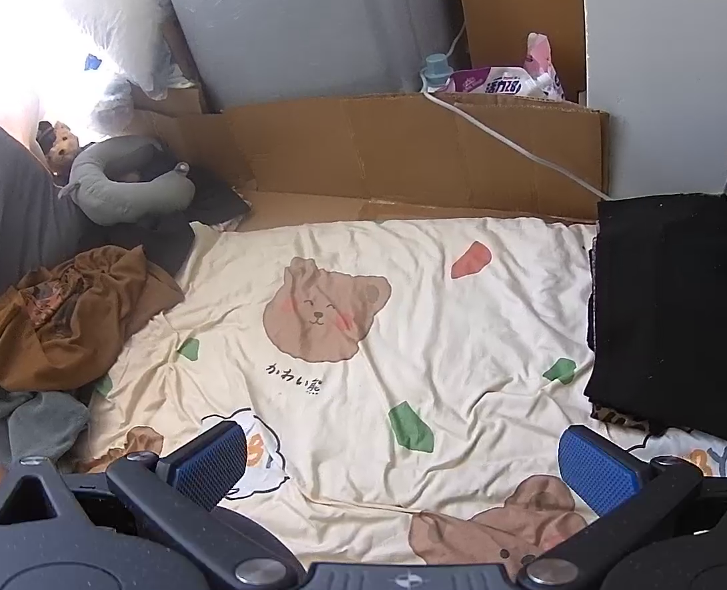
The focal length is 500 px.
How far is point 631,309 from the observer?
0.548m

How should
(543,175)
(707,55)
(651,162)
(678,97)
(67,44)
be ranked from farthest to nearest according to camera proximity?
(67,44), (543,175), (651,162), (678,97), (707,55)

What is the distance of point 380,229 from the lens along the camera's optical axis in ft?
2.833

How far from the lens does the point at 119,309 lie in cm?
82.9

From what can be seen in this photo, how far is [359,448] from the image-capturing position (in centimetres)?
61.0

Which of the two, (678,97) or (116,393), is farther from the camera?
(116,393)

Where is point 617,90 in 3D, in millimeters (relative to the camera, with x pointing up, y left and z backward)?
(292, -348, -587)

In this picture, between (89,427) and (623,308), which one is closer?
(623,308)

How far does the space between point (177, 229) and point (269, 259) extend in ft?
0.657

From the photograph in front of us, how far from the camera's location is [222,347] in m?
0.781

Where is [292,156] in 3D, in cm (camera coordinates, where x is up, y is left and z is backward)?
(27.9, 14.6, -97.2)

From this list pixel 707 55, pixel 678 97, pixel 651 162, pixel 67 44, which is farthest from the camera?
pixel 67 44

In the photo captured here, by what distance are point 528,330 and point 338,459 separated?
30.7 centimetres

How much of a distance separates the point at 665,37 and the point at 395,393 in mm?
604

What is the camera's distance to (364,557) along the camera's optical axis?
50.8 centimetres

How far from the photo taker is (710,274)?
0.530 m

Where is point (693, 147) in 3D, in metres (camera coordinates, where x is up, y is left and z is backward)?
(0.224, -0.478, -0.590)

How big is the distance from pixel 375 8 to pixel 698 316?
2.193 feet

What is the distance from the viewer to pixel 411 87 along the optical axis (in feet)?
2.719

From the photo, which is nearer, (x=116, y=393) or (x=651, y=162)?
(x=651, y=162)

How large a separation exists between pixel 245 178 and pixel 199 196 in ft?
0.390

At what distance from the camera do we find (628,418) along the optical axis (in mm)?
510

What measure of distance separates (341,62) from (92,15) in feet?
1.777
